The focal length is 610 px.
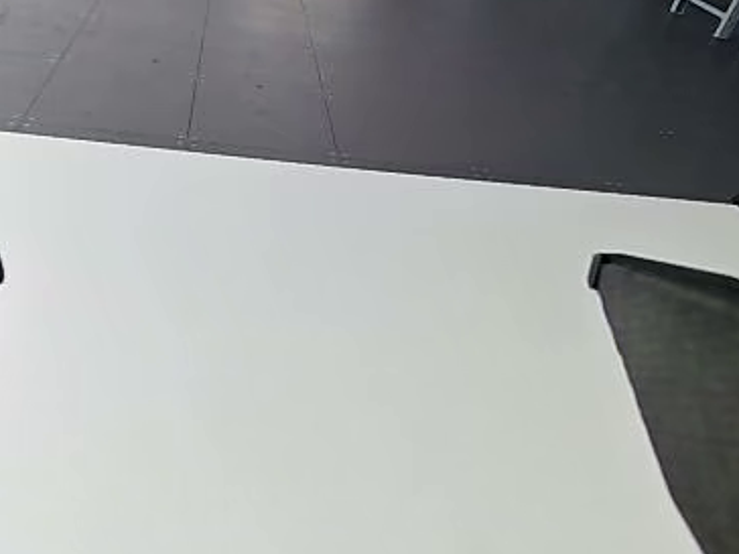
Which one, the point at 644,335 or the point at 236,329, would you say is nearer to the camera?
the point at 644,335

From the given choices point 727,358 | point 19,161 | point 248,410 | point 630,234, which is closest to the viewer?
point 727,358

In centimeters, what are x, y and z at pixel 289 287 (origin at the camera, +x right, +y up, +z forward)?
(-4.6, -0.6, 34.8)

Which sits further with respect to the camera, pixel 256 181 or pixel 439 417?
pixel 256 181

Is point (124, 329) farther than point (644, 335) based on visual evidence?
Yes

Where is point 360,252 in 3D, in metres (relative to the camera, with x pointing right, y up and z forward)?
(-0.006, 0.016, 0.388)

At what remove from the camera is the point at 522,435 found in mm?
310

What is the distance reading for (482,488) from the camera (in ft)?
0.925

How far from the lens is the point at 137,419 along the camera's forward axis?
0.856 ft

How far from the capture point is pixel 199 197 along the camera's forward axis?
15.34 inches

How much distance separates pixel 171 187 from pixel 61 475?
0.209 metres

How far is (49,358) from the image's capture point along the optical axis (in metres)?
0.271

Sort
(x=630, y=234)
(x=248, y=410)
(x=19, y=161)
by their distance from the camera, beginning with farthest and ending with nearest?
(x=630, y=234) > (x=19, y=161) > (x=248, y=410)

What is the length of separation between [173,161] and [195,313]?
15.1 centimetres

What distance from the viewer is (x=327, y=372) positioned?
12.11 inches

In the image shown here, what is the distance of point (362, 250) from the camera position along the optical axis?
1.281ft

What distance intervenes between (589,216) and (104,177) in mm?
359

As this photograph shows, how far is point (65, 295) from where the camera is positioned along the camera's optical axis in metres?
0.301

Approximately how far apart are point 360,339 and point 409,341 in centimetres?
2.7

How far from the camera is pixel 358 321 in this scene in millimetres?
341

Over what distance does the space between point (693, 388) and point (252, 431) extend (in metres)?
0.217

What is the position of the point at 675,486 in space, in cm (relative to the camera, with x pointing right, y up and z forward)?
(3.8, -2.6, 8.6)

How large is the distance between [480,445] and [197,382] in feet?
0.438
